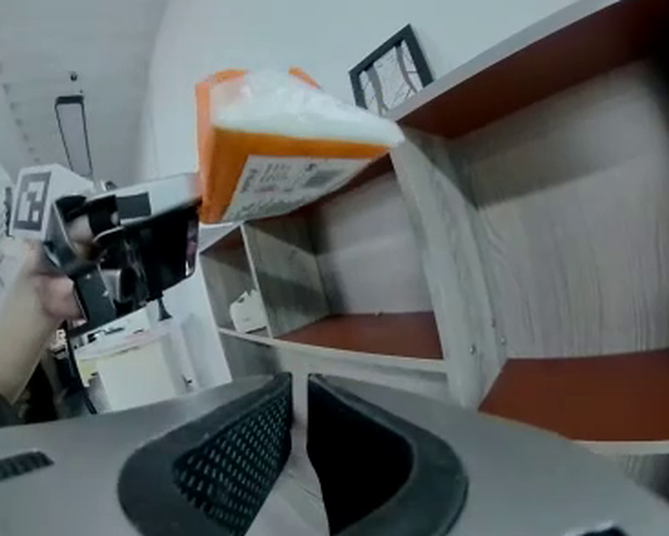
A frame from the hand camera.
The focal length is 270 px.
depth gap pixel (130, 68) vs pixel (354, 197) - 96.1cm
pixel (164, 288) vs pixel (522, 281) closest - pixel (164, 288)
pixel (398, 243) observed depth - 39.0cm
